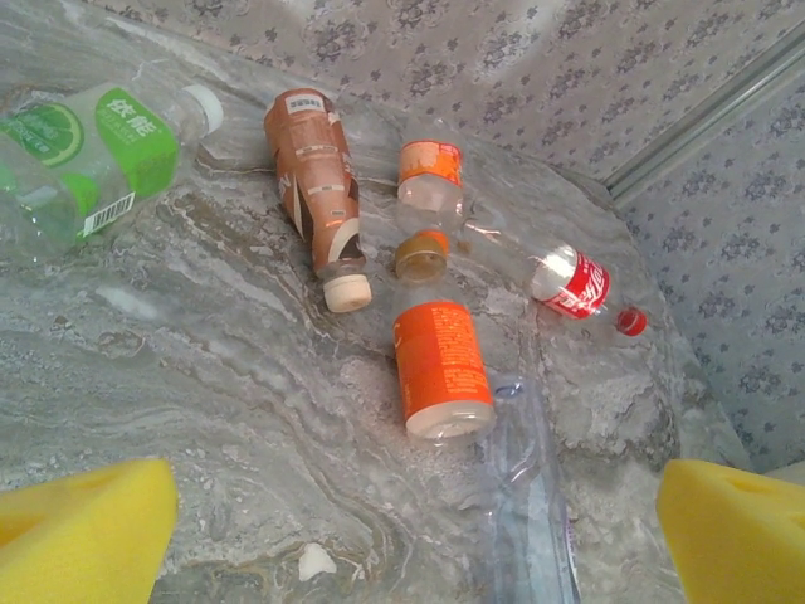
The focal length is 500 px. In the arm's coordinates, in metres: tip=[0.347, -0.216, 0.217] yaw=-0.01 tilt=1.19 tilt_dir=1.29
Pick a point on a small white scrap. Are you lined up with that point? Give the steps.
Small white scrap: at (311, 559)
Where the gripper would land if lowered straight down: (176, 600)
Offset right in the image: about 0.064 m
Offset up in the image: about 0.025 m
Image right, in the arm's axes = (cos(yaw), sin(yaw)) = (cos(-0.01), sin(-0.01)) = (1.000, -0.010)
Image up, in the arm's axes = (-sin(yaw), cos(yaw)) = (0.010, 1.000)
Move = offset right * image right + offset up * image up = 0.064 * (1.000, -0.010) + 0.025 * (0.010, 1.000) = (0.064, 0.024) m
Goal = tip + move = (0.347, -0.216) + (0.064, 0.024) = (0.411, -0.192) m
Length of the move = sqrt(0.064^2 + 0.024^2) = 0.068 m
Lined up (within 0.02 m)? 0.068 >= 0.02, so no
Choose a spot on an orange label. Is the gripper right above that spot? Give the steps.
Orange label: at (430, 174)
Where the gripper would land if lowered straight down: (176, 600)
Offset right in the image: about 0.111 m
Offset up in the image: about 0.324 m
Image right, in the arm's axes = (cos(yaw), sin(yaw)) = (cos(-0.01), sin(-0.01)) = (1.000, -0.010)
Image up, in the arm's axes = (-sin(yaw), cos(yaw)) = (0.010, 1.000)
Move = offset right * image right + offset up * image up = 0.111 * (1.000, -0.010) + 0.324 * (0.010, 1.000) = (0.114, 0.323) m
Goal = tip + move = (0.347, -0.216) + (0.114, 0.323) = (0.461, 0.107) m
Length of the move = sqrt(0.114^2 + 0.323^2) = 0.343 m
Lined up (within 0.02 m)? 0.343 >= 0.02, so no
